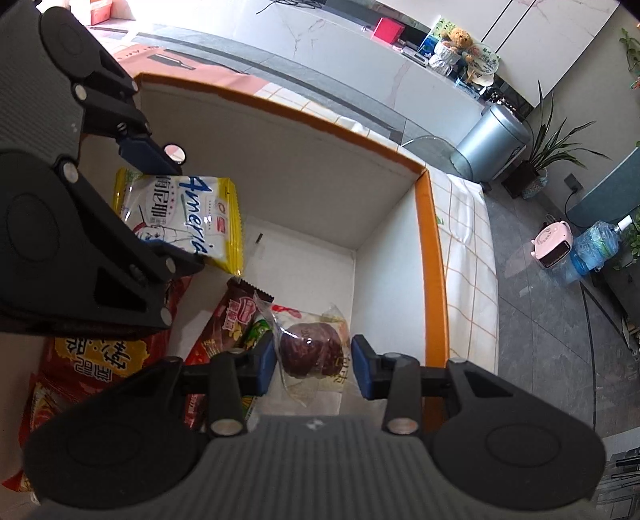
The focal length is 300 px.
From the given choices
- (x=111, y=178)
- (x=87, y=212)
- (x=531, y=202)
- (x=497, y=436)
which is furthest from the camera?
(x=531, y=202)

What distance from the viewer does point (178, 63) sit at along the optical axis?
350mm

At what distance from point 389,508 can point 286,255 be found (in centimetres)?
22.8

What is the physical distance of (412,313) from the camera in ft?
0.524

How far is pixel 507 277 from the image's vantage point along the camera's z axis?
1.092m

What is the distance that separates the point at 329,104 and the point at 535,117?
1.251m

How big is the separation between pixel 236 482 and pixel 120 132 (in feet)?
0.506

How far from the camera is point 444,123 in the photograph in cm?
134.7

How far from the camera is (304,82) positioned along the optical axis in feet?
4.099

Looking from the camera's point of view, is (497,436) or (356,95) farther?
(356,95)

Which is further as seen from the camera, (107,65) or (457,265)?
(457,265)

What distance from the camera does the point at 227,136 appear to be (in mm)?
190

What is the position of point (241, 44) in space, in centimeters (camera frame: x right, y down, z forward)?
(-41.5, -125.0, 128.3)

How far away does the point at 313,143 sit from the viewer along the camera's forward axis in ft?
0.618

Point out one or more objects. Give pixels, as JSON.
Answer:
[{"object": "clear-wrapped dark round cake", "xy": [310, 352]}]

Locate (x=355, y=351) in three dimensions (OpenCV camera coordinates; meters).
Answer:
(0.016, 0.034, 0.120)

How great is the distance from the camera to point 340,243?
273mm

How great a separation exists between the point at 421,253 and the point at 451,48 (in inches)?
62.50
